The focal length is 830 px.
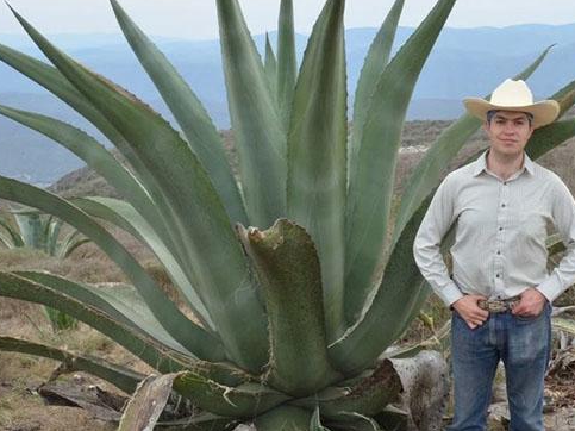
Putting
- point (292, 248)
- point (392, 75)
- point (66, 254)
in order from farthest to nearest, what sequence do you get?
point (66, 254) → point (392, 75) → point (292, 248)

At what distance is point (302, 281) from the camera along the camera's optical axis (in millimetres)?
2377

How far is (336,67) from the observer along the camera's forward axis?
2288 mm

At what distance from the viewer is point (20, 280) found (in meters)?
2.42

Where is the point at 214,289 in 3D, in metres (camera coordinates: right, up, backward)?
(-0.23, -0.23, -2.61)

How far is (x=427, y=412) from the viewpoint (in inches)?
102

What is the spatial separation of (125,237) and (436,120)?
29.8 meters

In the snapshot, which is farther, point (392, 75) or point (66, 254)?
point (66, 254)

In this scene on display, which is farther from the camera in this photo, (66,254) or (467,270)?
(66,254)

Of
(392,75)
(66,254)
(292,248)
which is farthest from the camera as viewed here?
(66,254)

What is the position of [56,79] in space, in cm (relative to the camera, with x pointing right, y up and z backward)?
(-74, 44, -268)

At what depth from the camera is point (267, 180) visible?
272cm

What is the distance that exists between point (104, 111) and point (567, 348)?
8.22ft

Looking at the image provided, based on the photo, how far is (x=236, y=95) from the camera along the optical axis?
267 cm

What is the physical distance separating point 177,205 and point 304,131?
1.45 feet

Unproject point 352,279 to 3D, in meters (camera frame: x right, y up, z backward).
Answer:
(0.22, -0.22, -2.84)

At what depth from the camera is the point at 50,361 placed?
180 inches

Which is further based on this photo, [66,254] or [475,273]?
[66,254]

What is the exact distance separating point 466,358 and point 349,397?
41 centimetres

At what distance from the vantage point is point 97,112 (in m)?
2.54

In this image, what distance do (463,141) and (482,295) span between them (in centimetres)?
56

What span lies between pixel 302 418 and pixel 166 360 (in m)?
0.50

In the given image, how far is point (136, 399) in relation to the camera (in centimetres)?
219
